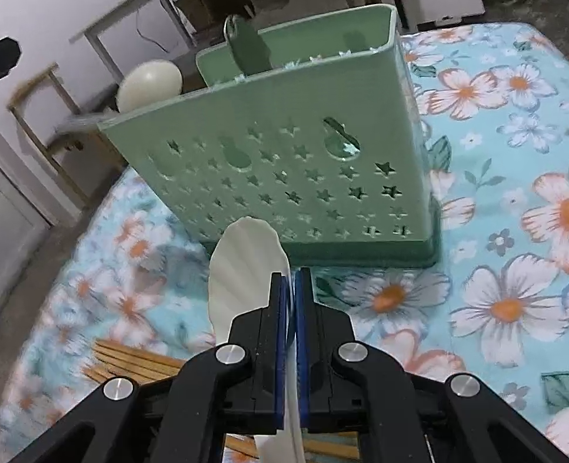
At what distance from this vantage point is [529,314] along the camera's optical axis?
0.155 metres

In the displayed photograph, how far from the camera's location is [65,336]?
28.8cm

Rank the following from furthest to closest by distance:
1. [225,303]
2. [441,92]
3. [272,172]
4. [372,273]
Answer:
[441,92], [372,273], [272,172], [225,303]

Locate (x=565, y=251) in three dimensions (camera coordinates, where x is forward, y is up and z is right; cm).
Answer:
(16.0, -1.6, 15.8)

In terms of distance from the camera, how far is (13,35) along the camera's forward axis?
1.234m

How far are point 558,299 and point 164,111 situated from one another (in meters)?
0.232

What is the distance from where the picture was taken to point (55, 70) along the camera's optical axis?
1.487 m

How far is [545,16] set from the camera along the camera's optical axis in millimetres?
1159

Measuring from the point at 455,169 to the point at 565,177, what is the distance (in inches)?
3.20

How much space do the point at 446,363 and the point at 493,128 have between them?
17.6 cm

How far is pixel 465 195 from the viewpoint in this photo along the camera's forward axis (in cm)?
22.2

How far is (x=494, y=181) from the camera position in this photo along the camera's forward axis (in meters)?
0.212

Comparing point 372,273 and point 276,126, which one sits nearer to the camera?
point 276,126

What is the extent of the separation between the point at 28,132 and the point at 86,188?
1.557 feet

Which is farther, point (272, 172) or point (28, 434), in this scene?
point (28, 434)

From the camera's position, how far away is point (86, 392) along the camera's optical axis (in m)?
0.245

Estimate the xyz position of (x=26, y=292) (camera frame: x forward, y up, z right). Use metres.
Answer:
(1.442, -0.335, -1.268)

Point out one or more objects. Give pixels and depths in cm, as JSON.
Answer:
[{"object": "white scalloped spoon", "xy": [248, 265], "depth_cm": 14.8}, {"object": "dark green spoon", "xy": [249, 45], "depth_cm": 14.7}, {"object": "counter", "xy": [556, 230], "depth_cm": 16.9}, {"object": "pale green perforated utensil holder", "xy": [292, 165], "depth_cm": 18.3}]
